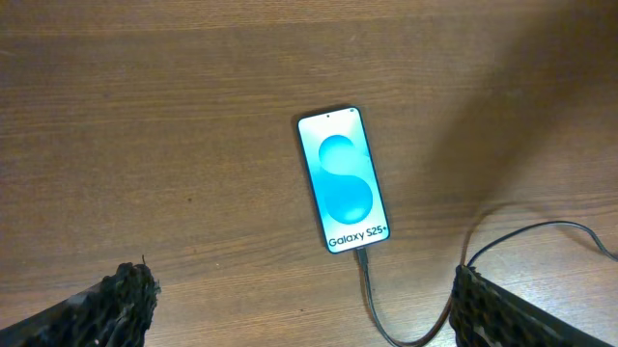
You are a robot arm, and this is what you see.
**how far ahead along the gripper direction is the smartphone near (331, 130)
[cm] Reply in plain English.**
Only counting the approach direction, the smartphone near (331, 130) is forward of the fingertip plane by 27.3 cm.

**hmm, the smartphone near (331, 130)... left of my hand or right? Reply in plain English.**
From the hand's current position, the smartphone near (331, 130) is to the right.

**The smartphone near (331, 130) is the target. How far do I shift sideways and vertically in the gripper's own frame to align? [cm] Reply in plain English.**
The in-plane displacement from the gripper axis to the smartphone near (331, 130) amounts to 2.5 cm right and 4.1 cm down.

